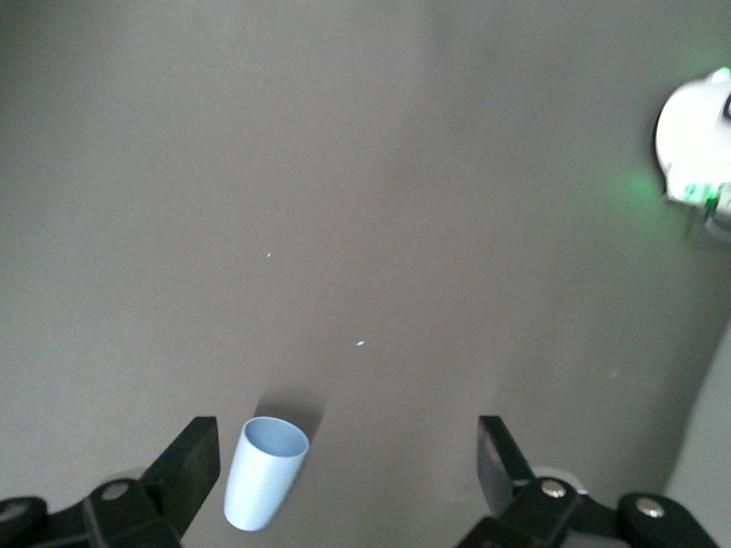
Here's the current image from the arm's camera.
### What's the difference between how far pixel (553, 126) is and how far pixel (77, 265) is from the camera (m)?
about 0.113 metres

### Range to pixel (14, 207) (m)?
about 0.452 metres

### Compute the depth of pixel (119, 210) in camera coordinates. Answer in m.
about 0.475 metres

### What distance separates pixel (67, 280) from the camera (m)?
about 0.471 metres

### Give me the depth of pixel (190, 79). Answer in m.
about 0.478 metres

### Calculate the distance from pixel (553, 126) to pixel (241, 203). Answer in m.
about 0.416 metres

